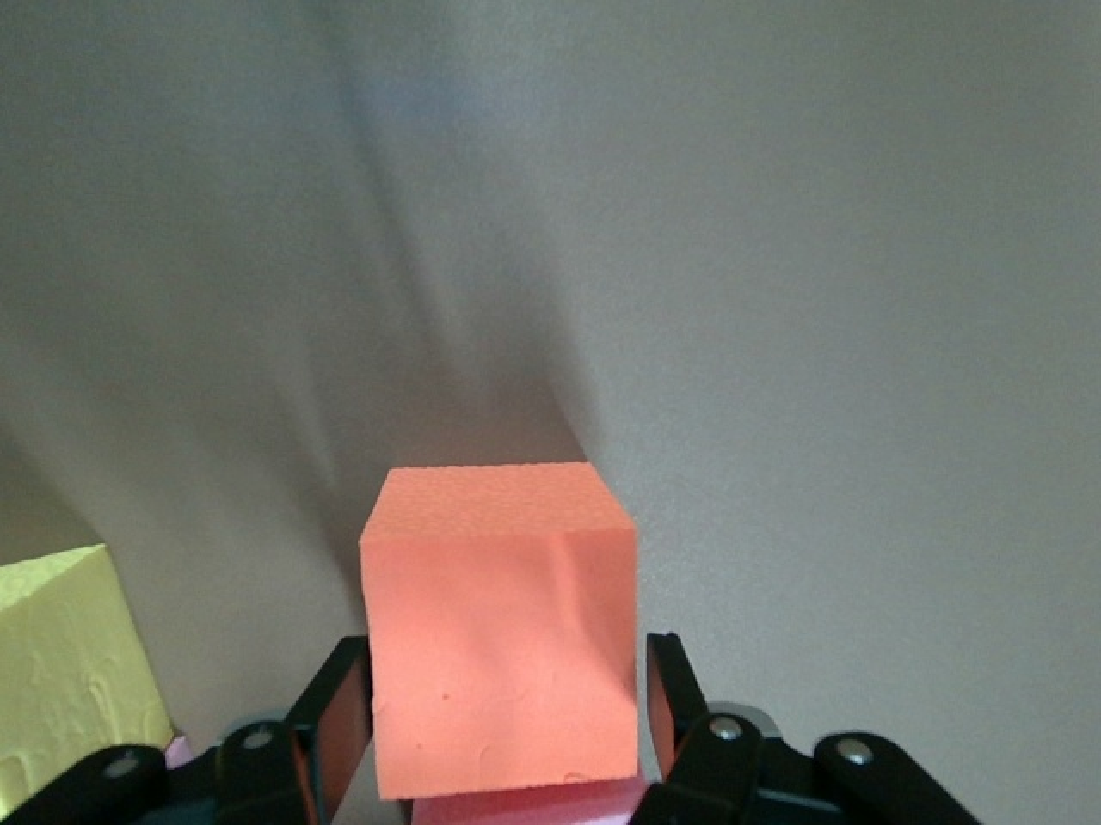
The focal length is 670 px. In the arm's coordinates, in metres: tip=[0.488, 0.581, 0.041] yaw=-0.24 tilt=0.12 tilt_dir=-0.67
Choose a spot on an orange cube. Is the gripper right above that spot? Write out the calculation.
Orange cube: at (499, 626)
Spot straight below the gripper: (510, 657)
Error right in the picture ≈ -0.003 m
Error up in the picture ≈ 0.019 m
Picture right, in the arm's axes = (cos(yaw), sin(yaw)) = (cos(-0.24), sin(-0.24)) = (0.971, -0.238)
Picture up, in the arm's axes = (-sin(yaw), cos(yaw)) = (0.238, 0.971)
Move = error right · picture right + error up · picture up = -0.003 · (0.971, -0.238) + 0.019 · (0.238, 0.971) = (0.002, 0.019) m
Target = tip + move = (0.488, 0.581) + (0.002, 0.019) = (0.490, 0.600) m
Distance to move = √(0.002² + 0.019²) = 0.019 m
Lined up (within 0.02 m)? 0.019 < 0.02, so yes
